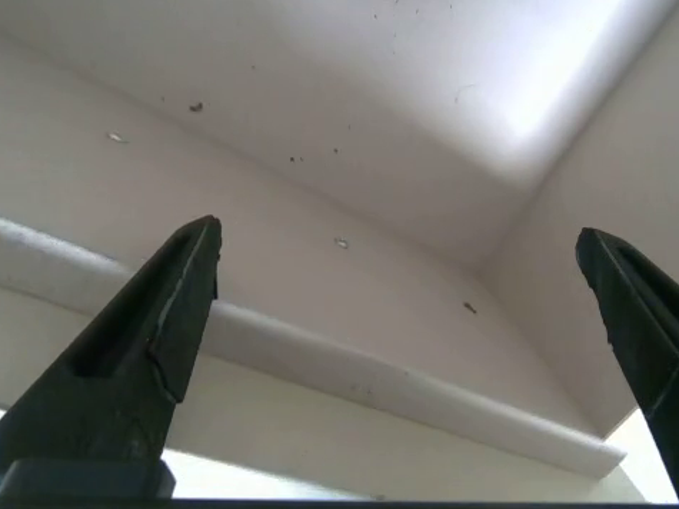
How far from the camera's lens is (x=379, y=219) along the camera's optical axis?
271 mm

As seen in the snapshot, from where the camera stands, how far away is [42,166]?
14.7 centimetres

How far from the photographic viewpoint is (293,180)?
0.831 feet

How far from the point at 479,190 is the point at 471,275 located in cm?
5.2

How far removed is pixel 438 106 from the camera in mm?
249

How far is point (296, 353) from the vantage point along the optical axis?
14.7cm

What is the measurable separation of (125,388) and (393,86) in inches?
8.20

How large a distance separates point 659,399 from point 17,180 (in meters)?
0.166

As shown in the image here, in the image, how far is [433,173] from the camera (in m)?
0.266

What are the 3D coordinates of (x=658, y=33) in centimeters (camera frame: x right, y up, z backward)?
(16.3, 11.3, -22.6)

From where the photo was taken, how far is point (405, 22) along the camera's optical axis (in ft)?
0.749

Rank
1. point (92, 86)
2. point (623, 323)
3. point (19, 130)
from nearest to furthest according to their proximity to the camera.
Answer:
point (623, 323) → point (19, 130) → point (92, 86)

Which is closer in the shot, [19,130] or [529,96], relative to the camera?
[19,130]

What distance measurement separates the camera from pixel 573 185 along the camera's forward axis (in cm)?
24.4

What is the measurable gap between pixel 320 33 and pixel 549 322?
183mm

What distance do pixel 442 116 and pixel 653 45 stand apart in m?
0.112

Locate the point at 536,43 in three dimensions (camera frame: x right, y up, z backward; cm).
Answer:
(10.4, 11.2, -23.9)

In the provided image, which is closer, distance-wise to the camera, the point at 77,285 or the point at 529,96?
the point at 77,285

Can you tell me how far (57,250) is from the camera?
0.125 m

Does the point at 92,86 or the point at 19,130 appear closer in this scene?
the point at 19,130

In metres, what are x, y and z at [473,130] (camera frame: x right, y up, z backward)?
(0.075, 0.069, -0.257)

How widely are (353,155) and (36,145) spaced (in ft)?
0.480

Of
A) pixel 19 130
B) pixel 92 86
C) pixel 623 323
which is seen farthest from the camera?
pixel 92 86
